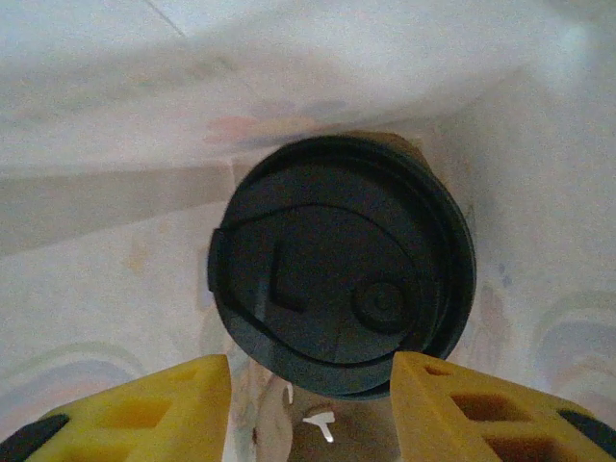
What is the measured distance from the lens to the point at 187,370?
0.082m

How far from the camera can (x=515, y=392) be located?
69 mm

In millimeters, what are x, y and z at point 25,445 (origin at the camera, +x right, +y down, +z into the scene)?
(-42, 32, 57)

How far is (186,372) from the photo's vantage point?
0.081 metres

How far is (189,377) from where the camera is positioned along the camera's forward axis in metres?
0.080

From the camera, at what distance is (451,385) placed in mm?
72

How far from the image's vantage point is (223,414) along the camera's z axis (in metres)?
0.088

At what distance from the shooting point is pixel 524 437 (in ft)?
0.190

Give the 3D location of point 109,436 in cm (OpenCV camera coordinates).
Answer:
(-3.1, 3.2, 5.9)

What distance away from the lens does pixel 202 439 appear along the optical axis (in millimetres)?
71

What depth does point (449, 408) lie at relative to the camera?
65 millimetres
